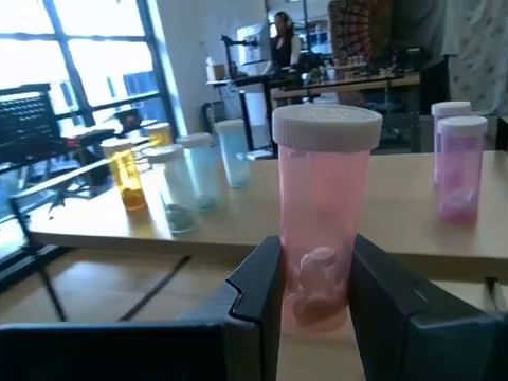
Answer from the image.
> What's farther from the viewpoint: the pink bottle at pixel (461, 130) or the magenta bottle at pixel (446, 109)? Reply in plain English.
The magenta bottle lies farther out.
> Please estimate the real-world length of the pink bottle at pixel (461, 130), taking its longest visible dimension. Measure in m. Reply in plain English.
It measures roughly 0.065 m.
